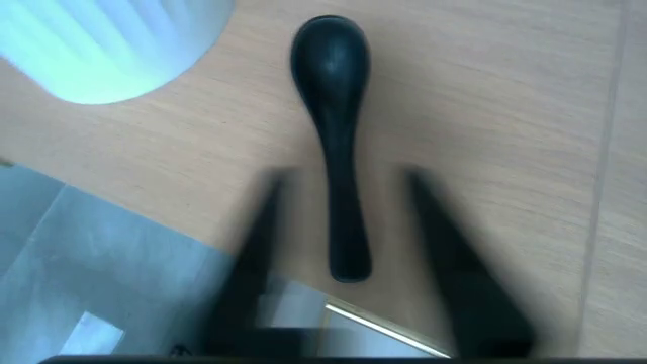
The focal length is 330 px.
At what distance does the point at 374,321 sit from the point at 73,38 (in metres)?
0.220

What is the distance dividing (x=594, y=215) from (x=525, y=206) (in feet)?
0.119

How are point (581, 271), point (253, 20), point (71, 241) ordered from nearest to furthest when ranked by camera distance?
point (581, 271) < point (253, 20) < point (71, 241)

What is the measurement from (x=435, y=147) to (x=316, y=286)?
10.6cm

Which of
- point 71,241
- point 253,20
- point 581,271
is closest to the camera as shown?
point 581,271

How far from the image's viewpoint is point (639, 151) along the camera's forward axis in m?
0.191

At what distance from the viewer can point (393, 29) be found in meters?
0.236

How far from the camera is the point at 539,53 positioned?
0.222 meters

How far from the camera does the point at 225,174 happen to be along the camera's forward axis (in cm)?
20.1

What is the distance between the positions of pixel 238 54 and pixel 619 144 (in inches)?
9.63

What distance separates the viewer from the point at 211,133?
21.1cm

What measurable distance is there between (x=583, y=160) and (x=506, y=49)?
8.9 cm

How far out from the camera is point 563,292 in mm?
166

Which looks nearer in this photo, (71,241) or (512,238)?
(512,238)

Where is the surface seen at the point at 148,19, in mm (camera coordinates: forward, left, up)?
(189, 101, 93)

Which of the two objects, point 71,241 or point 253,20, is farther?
point 71,241

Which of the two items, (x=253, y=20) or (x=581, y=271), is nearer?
(x=581, y=271)

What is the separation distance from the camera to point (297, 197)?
19.3 cm

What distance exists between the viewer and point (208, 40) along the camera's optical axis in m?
0.225

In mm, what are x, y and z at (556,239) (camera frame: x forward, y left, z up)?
(175, -125, -31)

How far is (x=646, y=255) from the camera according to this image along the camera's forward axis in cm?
17.0

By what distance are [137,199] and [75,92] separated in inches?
3.36

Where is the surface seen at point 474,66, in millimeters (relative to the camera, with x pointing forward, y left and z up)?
(219, -102, 77)
